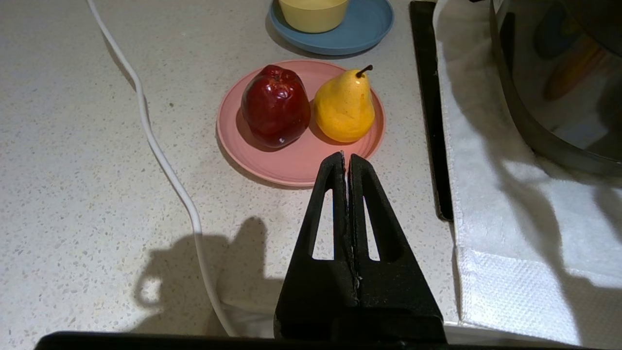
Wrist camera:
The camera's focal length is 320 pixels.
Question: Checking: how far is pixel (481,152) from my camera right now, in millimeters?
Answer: 360 millimeters

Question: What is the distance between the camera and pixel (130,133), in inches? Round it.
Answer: 14 inches

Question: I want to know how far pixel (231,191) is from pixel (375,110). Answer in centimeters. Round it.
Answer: 19 centimeters

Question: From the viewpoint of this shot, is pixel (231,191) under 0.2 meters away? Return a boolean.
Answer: False

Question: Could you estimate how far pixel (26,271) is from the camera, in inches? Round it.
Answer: 11 inches

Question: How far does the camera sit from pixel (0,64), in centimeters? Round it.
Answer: 42 centimeters

